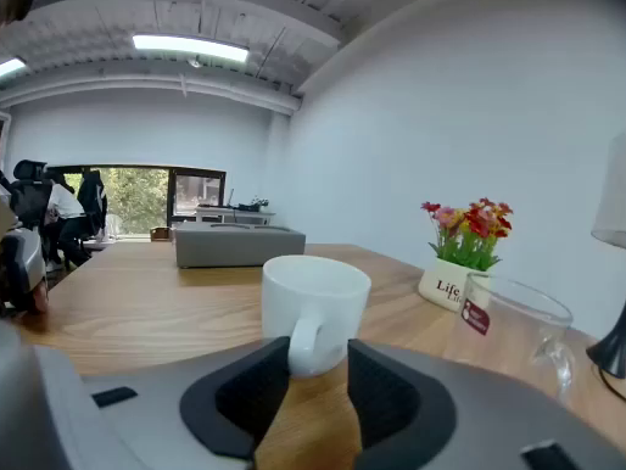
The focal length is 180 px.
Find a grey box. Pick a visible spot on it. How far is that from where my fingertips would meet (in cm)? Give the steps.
Where the fingertips would meet: at (302, 336), depth ≈ 10.7 cm
Grey box: at (206, 244), depth ≈ 28.5 cm
Forward = object depth − fingertip depth = 28.5 − 10.7 = 17.8 cm
Right of the fingertips ≈ -17.5 cm
Down from the fingertips ≈ -6.3 cm
Straight-line distance = √(forward² + right² + down²) = √(17.8² + (-17.5)² + (-6.3)²) = 25.7 cm
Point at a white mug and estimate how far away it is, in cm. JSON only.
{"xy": [314, 298], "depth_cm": 10.1}
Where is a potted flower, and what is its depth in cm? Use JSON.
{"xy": [468, 233], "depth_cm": 24.3}
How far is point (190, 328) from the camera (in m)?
0.155
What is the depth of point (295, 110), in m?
2.533
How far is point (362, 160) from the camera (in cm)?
135.5
